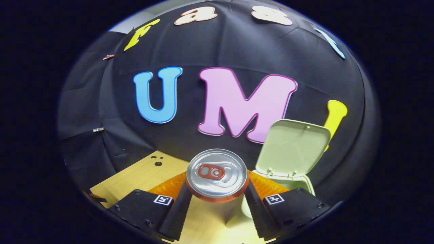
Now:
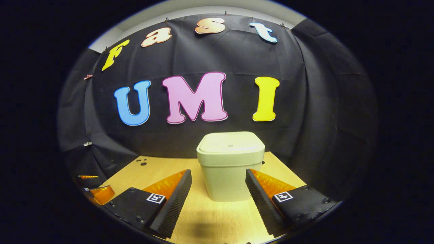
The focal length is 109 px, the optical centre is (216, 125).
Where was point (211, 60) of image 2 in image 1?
[278, 58]
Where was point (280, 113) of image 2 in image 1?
[333, 145]
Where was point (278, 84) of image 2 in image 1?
[345, 113]
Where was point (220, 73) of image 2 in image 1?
[290, 80]
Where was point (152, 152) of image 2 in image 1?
[171, 153]
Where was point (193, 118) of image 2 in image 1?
[235, 134]
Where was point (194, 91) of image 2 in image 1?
[246, 97]
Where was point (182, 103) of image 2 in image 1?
[225, 110]
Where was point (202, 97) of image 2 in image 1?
[257, 109]
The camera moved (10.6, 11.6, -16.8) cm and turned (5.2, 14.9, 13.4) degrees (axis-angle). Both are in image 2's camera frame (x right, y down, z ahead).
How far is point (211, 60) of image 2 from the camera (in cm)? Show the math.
Same point in image 1: (278, 58)
Lens distortion: too large to triangulate
Estimated depth ≈ 48.8 cm
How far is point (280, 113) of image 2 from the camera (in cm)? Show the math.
Same point in image 1: (333, 145)
Lens distortion: too large to triangulate
Estimated depth ≈ 60.2 cm
